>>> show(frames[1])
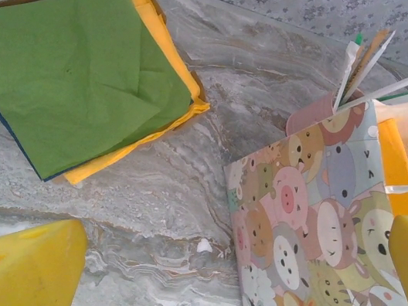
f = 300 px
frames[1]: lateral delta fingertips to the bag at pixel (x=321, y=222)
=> Just about 7.4 cm right.
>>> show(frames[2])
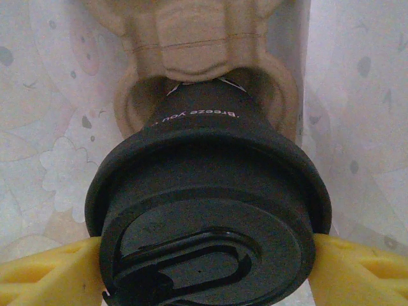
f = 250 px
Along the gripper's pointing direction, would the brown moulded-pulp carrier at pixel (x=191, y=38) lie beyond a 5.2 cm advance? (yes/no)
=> yes
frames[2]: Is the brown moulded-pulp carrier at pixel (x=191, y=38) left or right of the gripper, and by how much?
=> 0.7 cm left to line up with the brown moulded-pulp carrier at pixel (x=191, y=38).
